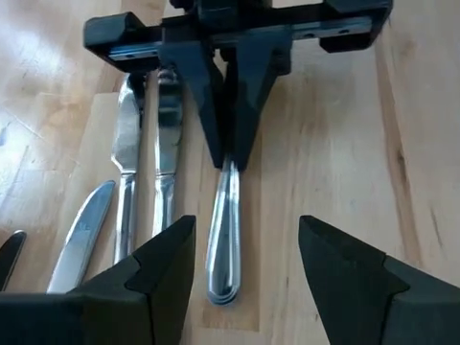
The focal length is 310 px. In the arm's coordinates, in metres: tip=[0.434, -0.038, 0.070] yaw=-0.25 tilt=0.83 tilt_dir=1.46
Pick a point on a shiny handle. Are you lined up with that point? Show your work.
Shiny handle: pixel (222, 250)
Where the gripper would land, going straight down: (260, 268)
Error right in the image ~ -0.021 m
Error up in the image ~ 0.010 m
Image right, in the arm's axes = (cos(yaw), sin(yaw)) = (cos(-0.25), sin(-0.25)) = (0.969, -0.247)
Image up, in the arm's axes = (-sin(yaw), cos(yaw)) = (0.247, 0.969)
Move = error right * image right + error up * image up = -0.021 * (0.969, -0.247) + 0.010 * (0.247, 0.969) = (-0.018, 0.015) m
New position = tip + move = (0.434, -0.038) + (-0.018, 0.015) = (0.416, -0.023) m
Distance to move = sqrt((-0.018)**2 + 0.015**2) = 0.023 m
Lined up (within 0.02 m)? 0.023 >= 0.02, so no
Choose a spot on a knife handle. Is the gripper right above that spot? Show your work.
Knife handle: pixel (126, 196)
Where the gripper would land, going straight down: (260, 268)
Error right in the image ~ -0.084 m
Error up in the image ~ 0.047 m
Image right, in the arm's axes = (cos(yaw), sin(yaw)) = (cos(-0.25), sin(-0.25)) = (0.969, -0.247)
Image up, in the arm's axes = (-sin(yaw), cos(yaw)) = (0.247, 0.969)
Move = error right * image right + error up * image up = -0.084 * (0.969, -0.247) + 0.047 * (0.247, 0.969) = (-0.070, 0.066) m
New position = tip + move = (0.434, -0.038) + (-0.070, 0.066) = (0.364, 0.028) m
Distance to move = sqrt((-0.070)**2 + 0.066**2) = 0.096 m
Lined up (within 0.02 m)? 0.096 >= 0.02, so no
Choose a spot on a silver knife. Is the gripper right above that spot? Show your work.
Silver knife: pixel (73, 260)
Where the gripper would land, going straight down: (260, 268)
Error right in the image ~ -0.113 m
Error up in the image ~ 0.007 m
Image right, in the arm's axes = (cos(yaw), sin(yaw)) = (cos(-0.25), sin(-0.25)) = (0.969, -0.247)
Image up, in the arm's axes = (-sin(yaw), cos(yaw)) = (0.247, 0.969)
Move = error right * image right + error up * image up = -0.113 * (0.969, -0.247) + 0.007 * (0.247, 0.969) = (-0.108, 0.035) m
New position = tip + move = (0.434, -0.038) + (-0.108, 0.035) = (0.326, -0.003) m
Distance to move = sqrt((-0.108)**2 + 0.035**2) = 0.114 m
Lined up (within 0.02 m)? 0.114 >= 0.02, so no
